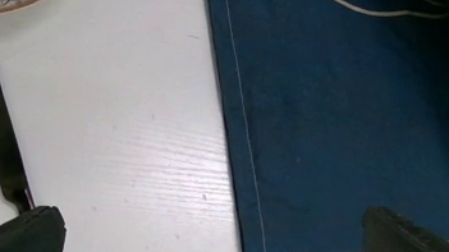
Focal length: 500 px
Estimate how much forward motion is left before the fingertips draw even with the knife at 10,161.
15.4 centimetres in the pointing direction.
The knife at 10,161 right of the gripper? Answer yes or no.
No
